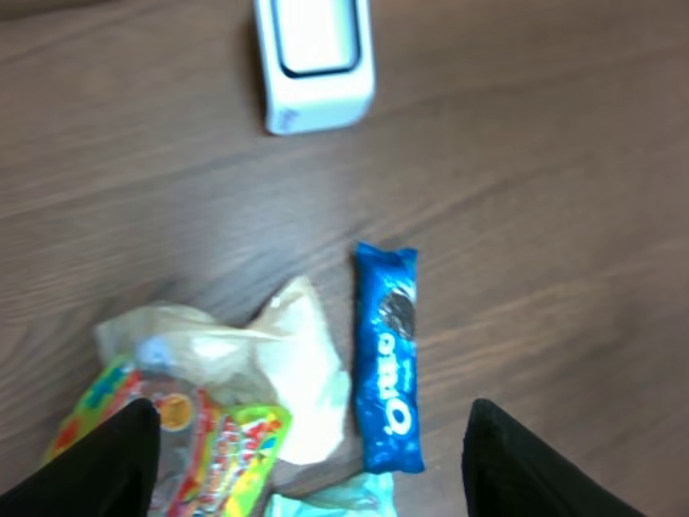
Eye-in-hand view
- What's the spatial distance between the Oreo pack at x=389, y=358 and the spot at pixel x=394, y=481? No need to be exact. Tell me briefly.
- It comes to 120 millimeters.
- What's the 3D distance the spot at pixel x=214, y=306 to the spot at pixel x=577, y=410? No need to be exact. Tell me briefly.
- Approximately 371 millimeters.
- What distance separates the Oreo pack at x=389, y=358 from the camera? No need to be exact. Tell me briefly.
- Its depth is about 398 millimeters.
